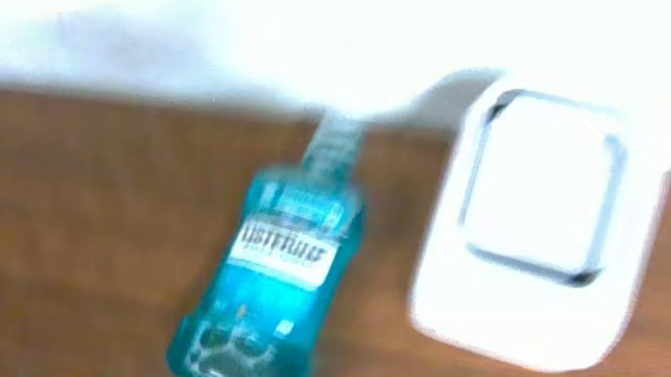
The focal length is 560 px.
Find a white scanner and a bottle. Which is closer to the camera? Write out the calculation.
White scanner: at (555, 180), depth ≈ 26.8 cm
Bottle: at (242, 343), depth ≈ 29.6 cm
Comparison: 26.8 < 29.6
Closer to the camera: white scanner
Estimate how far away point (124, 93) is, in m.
0.43
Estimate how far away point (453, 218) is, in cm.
27.4
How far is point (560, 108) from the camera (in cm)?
27.0
